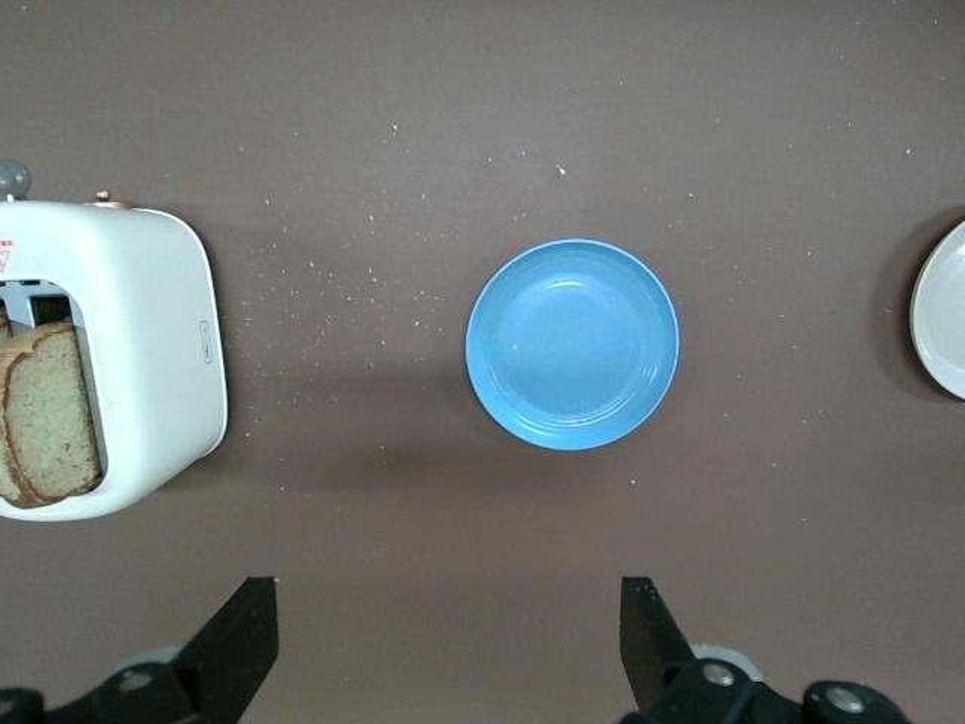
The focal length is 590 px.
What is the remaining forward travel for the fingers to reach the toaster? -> Estimated 233 mm.
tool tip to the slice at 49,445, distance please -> About 330 mm.
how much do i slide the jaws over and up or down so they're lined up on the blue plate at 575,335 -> 92 mm right and 59 mm up.
